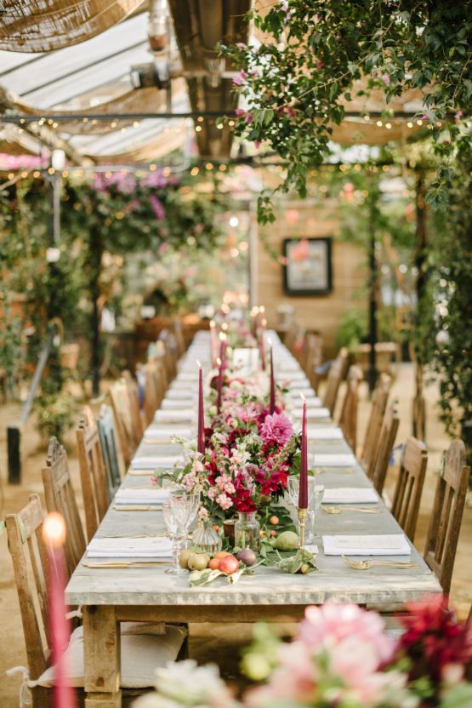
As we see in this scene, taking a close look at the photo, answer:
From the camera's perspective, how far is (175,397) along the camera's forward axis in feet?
18.4

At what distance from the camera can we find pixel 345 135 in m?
5.82

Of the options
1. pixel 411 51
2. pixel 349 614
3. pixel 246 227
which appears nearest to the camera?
pixel 349 614

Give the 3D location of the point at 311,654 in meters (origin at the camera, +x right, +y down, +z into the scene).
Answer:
(0.09, 0.38, 1.03)

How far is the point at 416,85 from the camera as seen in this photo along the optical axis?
3027 millimetres

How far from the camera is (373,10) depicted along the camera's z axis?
3.09 metres

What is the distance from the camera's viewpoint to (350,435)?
529cm

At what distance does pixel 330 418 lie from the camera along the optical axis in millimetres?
5023

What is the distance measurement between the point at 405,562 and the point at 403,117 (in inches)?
133

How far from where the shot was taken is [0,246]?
6316 millimetres

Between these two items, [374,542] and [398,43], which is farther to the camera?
[398,43]

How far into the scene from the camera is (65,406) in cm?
729

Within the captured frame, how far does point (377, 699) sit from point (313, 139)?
2.75m

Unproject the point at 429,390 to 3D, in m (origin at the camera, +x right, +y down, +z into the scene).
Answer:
(2.59, 0.49, 11.07)

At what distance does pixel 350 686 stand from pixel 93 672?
1.41 meters

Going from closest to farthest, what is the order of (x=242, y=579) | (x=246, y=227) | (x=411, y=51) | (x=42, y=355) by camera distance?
(x=242, y=579)
(x=411, y=51)
(x=42, y=355)
(x=246, y=227)

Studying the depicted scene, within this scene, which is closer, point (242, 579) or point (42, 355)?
point (242, 579)

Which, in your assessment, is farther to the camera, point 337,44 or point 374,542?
point 337,44

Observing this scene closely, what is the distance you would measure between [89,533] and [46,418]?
388 centimetres

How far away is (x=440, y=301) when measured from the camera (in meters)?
6.25

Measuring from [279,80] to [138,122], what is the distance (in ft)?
9.15

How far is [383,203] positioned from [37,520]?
9.28 metres

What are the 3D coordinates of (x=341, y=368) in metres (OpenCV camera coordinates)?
(0.79, 0.10, 6.16)
